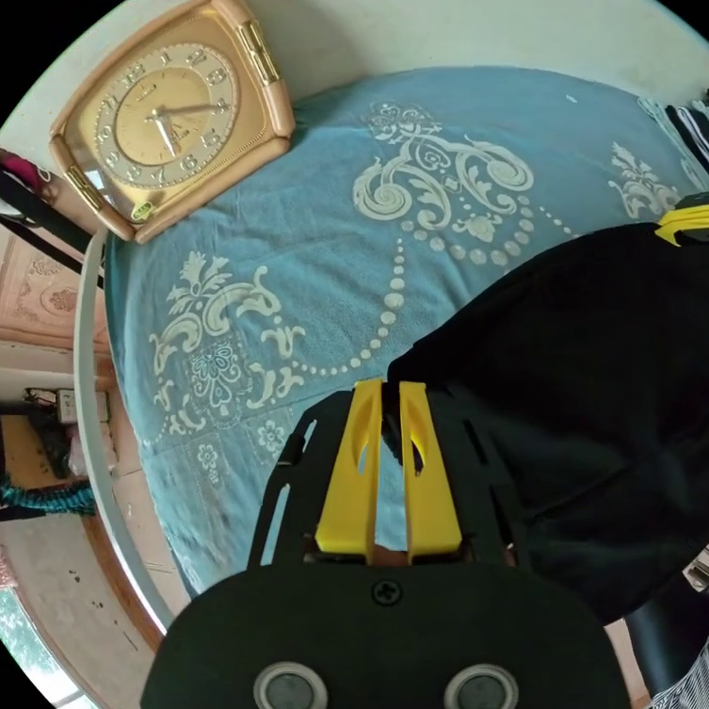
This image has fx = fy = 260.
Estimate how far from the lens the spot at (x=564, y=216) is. 0.309 metres
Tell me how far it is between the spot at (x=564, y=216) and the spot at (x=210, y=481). 0.736 metres
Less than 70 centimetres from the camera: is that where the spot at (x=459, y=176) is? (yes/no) yes
